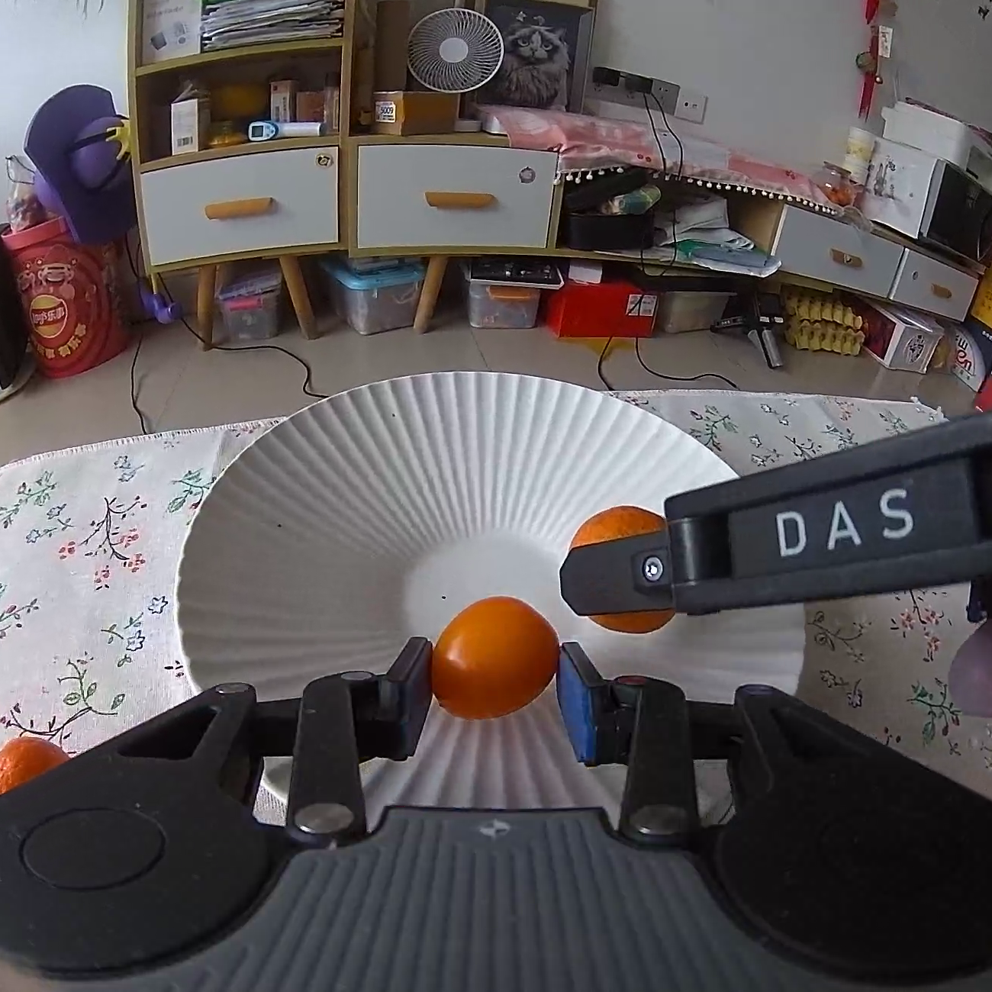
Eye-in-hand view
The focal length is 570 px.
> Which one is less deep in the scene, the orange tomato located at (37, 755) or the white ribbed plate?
the orange tomato
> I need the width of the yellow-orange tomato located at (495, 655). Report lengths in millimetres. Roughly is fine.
about 29 mm
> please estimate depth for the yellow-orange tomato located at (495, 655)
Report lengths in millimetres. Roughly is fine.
about 136 mm
